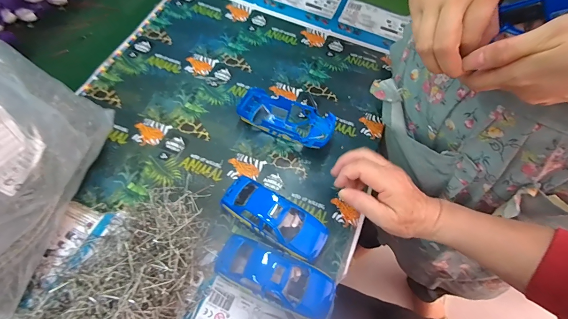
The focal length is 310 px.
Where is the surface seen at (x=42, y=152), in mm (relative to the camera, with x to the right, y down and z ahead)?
(-228, -7, 291)

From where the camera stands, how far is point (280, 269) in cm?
32.7

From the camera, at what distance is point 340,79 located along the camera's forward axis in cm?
50.2

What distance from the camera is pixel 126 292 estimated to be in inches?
11.52

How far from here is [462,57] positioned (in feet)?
0.833

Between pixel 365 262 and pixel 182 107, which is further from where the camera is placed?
pixel 365 262

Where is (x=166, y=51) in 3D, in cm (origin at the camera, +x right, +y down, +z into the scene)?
(-19.2, -17.7, 50.7)

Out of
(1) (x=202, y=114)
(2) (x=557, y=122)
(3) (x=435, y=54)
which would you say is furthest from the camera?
(1) (x=202, y=114)

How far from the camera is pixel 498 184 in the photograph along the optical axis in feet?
1.182

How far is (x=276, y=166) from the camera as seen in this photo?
0.418 metres

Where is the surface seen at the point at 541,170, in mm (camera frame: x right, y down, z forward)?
(269, 11, 323)

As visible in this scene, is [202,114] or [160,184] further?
[202,114]

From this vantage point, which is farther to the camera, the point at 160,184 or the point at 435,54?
the point at 160,184

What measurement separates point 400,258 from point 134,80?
0.581m

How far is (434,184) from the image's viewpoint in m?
0.395

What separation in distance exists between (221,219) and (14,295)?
0.220m

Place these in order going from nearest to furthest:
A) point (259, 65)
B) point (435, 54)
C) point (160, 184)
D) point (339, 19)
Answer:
point (435, 54) → point (160, 184) → point (259, 65) → point (339, 19)

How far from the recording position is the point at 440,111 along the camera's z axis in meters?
0.367

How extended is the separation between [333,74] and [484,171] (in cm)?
26.2

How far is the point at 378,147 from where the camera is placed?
0.450 metres

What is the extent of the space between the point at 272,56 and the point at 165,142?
0.226 metres

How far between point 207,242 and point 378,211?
7.86 inches

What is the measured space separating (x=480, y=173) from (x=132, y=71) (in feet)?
1.659
